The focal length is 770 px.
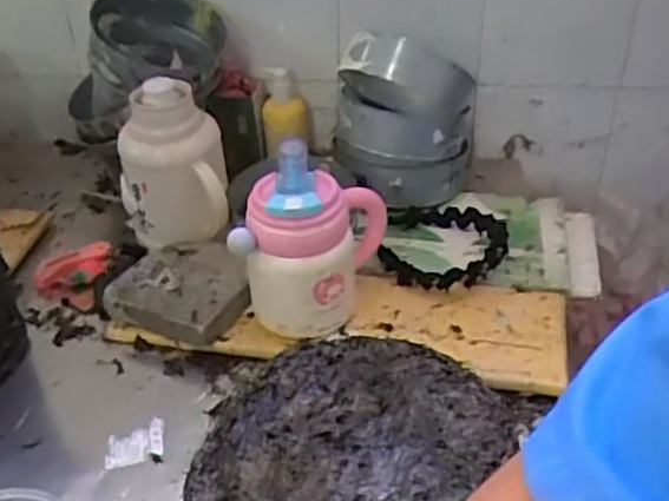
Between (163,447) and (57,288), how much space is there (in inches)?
11.97

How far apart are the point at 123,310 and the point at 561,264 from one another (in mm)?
507

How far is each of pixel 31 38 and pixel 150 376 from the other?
0.532m

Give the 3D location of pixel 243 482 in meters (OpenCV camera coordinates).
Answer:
(-0.060, 0.153, 0.513)

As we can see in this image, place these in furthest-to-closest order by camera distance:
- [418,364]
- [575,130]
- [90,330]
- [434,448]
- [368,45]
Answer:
[575,130], [368,45], [90,330], [418,364], [434,448]

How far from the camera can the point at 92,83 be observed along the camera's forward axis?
3.141 ft

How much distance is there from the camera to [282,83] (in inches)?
40.45

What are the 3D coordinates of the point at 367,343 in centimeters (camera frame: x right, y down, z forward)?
(2.6, 7.3, 61.4)

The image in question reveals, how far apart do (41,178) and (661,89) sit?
887 millimetres

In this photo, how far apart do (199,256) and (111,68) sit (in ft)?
0.835

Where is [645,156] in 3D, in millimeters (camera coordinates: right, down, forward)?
(450, -137, 1128)

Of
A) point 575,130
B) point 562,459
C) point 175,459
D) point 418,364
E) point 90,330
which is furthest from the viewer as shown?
point 575,130

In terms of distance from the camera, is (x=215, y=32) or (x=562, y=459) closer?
(x=562, y=459)

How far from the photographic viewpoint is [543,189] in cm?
116.3

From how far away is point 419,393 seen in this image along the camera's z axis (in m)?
0.577

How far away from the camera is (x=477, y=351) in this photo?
2.666 feet

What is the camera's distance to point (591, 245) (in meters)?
0.945

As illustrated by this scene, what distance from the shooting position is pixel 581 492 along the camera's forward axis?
0.952 feet

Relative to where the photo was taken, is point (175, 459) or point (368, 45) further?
point (368, 45)

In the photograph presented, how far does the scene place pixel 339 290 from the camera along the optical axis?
81.2cm

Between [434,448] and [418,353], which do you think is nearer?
[434,448]

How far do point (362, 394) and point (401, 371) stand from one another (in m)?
0.039

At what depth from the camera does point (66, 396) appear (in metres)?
0.789
